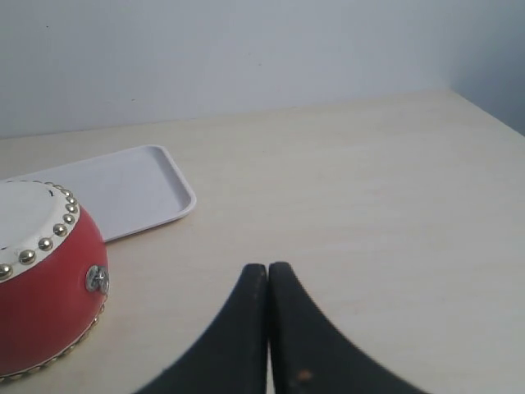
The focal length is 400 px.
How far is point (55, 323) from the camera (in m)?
0.284
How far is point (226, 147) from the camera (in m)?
0.587
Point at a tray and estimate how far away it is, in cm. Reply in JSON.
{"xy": [139, 189], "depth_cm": 50.2}
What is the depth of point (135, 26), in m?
0.583
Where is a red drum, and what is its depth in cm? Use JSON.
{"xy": [41, 303], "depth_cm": 27.1}
